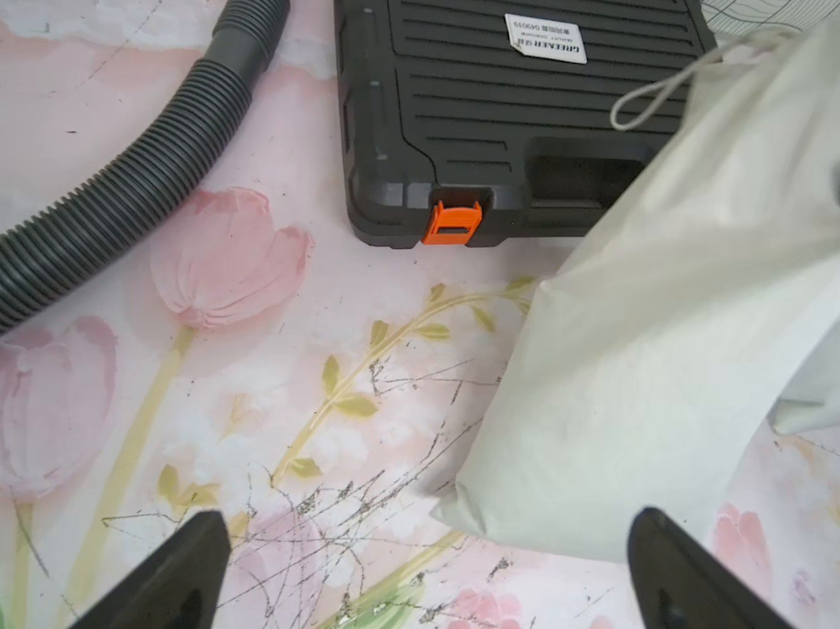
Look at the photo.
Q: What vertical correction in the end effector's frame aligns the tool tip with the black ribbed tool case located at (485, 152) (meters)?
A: up: 0.025 m
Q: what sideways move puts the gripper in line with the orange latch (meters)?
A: right: 0.020 m
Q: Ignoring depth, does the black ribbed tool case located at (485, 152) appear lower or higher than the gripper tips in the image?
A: higher
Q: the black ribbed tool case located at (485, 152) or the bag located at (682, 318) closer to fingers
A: the bag
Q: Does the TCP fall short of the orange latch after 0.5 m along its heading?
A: no
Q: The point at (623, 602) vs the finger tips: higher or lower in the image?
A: lower
